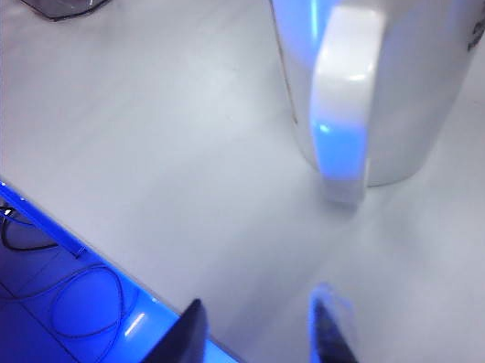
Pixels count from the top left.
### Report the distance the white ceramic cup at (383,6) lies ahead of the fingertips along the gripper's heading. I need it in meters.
0.044 m

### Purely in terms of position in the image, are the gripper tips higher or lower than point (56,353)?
Higher

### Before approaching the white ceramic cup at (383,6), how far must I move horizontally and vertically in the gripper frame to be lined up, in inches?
Right by 1.2 in; up by 2.2 in

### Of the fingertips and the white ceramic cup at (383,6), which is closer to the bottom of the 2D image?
The fingertips

